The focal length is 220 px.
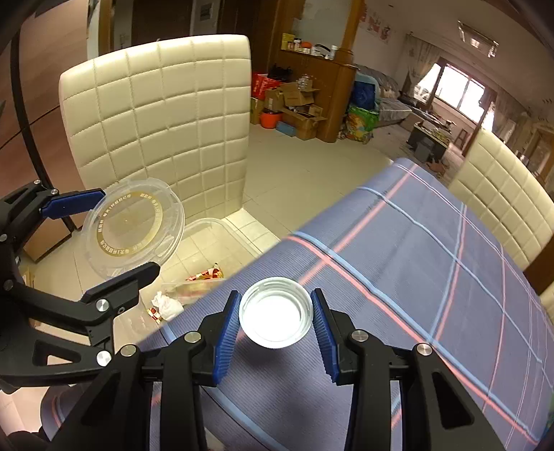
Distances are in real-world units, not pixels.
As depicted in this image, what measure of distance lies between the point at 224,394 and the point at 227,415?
18mm

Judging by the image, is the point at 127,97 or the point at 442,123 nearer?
the point at 127,97

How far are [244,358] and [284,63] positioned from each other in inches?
100.35

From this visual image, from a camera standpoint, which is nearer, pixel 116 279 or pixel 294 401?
pixel 116 279

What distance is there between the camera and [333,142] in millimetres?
2185

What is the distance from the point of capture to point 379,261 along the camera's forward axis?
0.755ft

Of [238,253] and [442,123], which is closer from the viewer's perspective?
[238,253]

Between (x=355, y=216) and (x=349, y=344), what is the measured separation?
0.221m

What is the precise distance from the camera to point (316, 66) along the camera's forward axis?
67.75 inches

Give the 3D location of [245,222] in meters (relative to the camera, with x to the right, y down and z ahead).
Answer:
(-0.093, -0.010, 0.650)

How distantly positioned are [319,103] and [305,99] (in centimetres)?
16.3

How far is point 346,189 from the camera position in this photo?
1640 millimetres

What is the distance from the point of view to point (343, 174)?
1.784 metres

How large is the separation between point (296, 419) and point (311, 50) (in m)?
2.545

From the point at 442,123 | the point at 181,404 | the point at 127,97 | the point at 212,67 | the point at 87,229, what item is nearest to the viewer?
the point at 181,404

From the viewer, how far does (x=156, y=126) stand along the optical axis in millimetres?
338

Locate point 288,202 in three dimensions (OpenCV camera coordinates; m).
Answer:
(0.074, -0.150, 1.434)

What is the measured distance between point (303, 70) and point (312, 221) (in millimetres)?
2222

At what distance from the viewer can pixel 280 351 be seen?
15.4 cm

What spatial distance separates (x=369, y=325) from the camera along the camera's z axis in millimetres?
177

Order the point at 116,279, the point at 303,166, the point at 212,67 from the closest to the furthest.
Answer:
the point at 116,279 → the point at 212,67 → the point at 303,166

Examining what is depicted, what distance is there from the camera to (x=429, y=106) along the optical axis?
3.937 m

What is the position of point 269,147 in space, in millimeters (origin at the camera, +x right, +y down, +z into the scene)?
(-62, -698, 1891)
